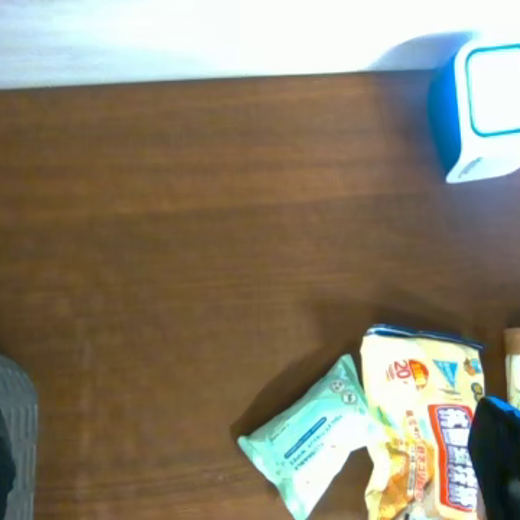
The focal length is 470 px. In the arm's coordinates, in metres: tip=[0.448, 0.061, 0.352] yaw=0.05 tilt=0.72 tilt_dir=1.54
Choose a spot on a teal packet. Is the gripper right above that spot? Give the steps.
Teal packet: pixel (301, 447)
Spot straight below the gripper: (213, 395)
Gap right in the picture ≈ 0.078 m
Gap up in the picture ≈ -0.043 m
Picture right, in the arm's axes = (cos(yaw), sin(yaw)) = (cos(0.05), sin(0.05)) = (0.999, 0.050)
Picture up, in the arm's axes = (-sin(yaw), cos(yaw)) = (-0.050, 0.999)
Move = gap right × picture right + gap up × picture up = 0.078 × (0.999, 0.050) + (-0.043) × (-0.050, 0.999) = (0.080, -0.039) m
Target = tip + move = (0.448, 0.061) + (0.080, -0.039) = (0.528, 0.022) m
Length of the move = √(0.080² + (-0.039)²) = 0.089 m
Lined up (within 0.02 m)? 0.089 ≥ 0.02, so no
